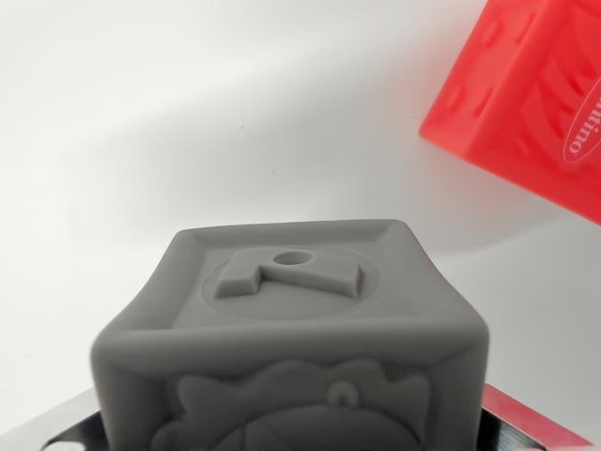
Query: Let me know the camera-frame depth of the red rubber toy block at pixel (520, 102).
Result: 126 mm or so.
